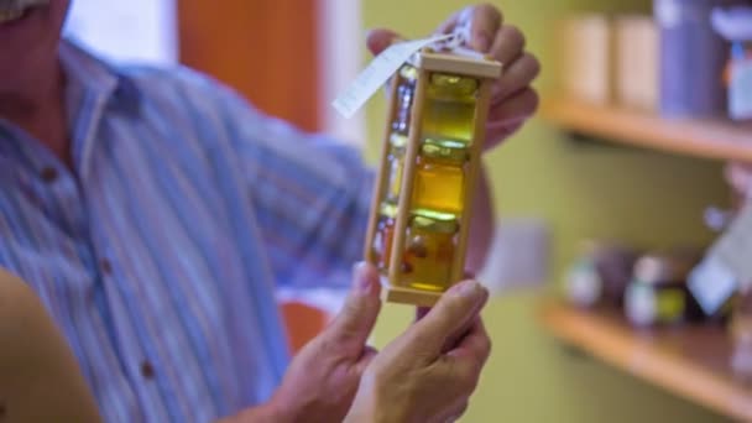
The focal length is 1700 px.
What's the span of the jar lid at column 662, row 269 along its longest direction? [m] Reply in plain English. My estimate is 0.061 m.
Held next to each other, which is bigger, the small glass jar at column 429, row 251 or the white paper tag at column 380, row 73? Reply in plain English. Probably the white paper tag.
Figure out whether the jar lid at column 662, row 269 or the metal lid at column 434, row 222 is nearer the camera. Reply in plain English. The metal lid.
For this image, determine the depth of the small glass jar at column 429, row 251. [m] Reply in plain English. Around 1.120 m.
